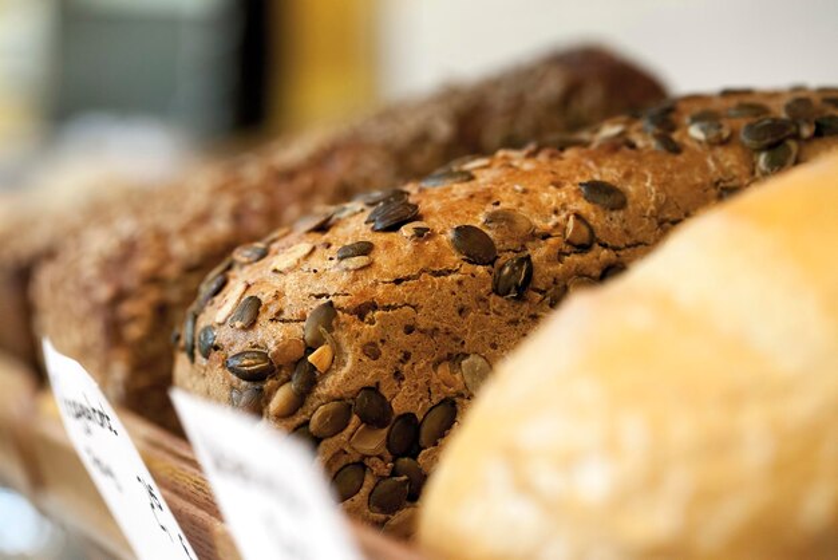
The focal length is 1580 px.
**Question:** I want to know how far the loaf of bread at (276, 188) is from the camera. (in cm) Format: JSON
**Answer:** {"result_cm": 54.5}

